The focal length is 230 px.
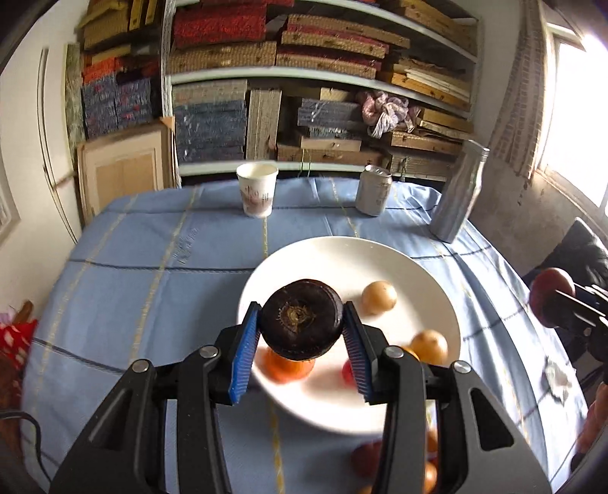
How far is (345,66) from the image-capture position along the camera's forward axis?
912mm

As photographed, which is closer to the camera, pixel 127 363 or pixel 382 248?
pixel 127 363

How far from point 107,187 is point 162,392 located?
1369 millimetres

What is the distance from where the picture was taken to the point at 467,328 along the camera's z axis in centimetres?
25.9

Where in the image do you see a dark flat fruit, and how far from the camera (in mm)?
(301, 318), 108 mm

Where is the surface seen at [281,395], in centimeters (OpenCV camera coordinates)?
(-1.5, 11.9, 16.5)

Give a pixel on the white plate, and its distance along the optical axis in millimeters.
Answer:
(429,277), 286 millimeters

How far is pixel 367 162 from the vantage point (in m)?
1.306

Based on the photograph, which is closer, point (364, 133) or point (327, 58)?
point (327, 58)

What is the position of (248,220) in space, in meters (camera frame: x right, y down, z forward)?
(-0.094, -0.054, 0.411)

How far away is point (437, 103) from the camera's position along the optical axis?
41.81 inches

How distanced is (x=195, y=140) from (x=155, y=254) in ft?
3.303

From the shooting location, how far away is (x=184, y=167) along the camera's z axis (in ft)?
3.728

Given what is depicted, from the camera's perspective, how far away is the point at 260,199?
1.295 feet

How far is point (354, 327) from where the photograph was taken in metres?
0.097

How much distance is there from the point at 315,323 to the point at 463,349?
0.264 metres

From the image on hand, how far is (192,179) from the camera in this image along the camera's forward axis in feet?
3.967

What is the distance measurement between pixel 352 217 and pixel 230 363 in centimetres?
40.9

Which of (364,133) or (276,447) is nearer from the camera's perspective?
(276,447)
